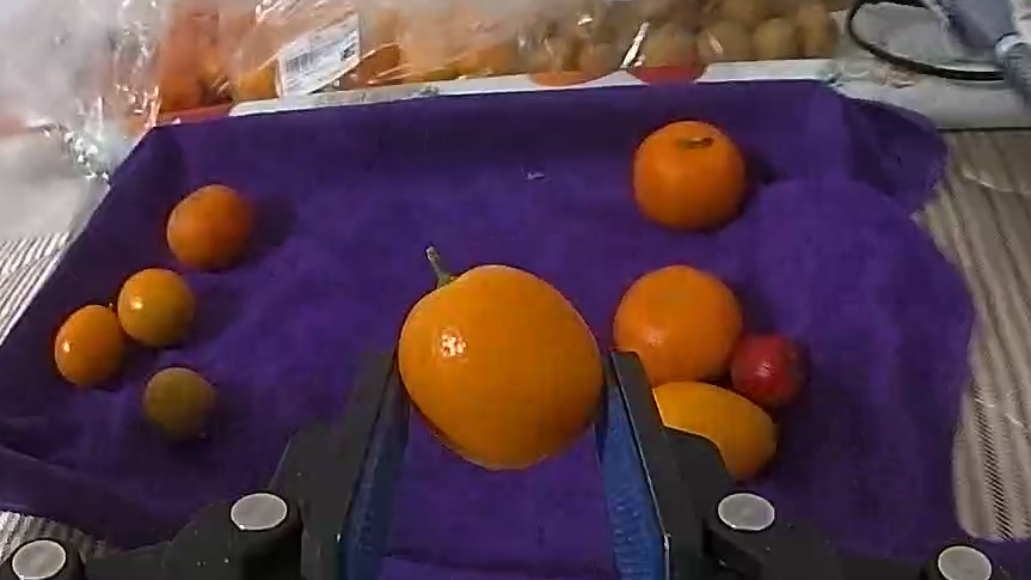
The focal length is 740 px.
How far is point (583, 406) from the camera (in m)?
0.106
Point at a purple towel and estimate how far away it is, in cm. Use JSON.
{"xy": [525, 185], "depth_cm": 31.2}
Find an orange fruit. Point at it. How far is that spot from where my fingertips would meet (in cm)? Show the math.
Where the fingertips would meet: pixel (507, 388), depth: about 12.9 cm
Orange fruit: pixel (501, 365), depth: about 10.2 cm
Ahead = object depth - fingertip depth = 10.2 - 12.9 = -2.7 cm
Right of the fingertips: about -0.1 cm
Down from the fingertips: about -1.1 cm
Straight-line distance = sqrt(ahead^2 + right^2 + down^2) = sqrt((-2.7)^2 + (-0.1)^2 + (-1.1)^2) = 2.9 cm
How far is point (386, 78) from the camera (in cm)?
37.6
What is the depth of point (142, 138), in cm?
38.9
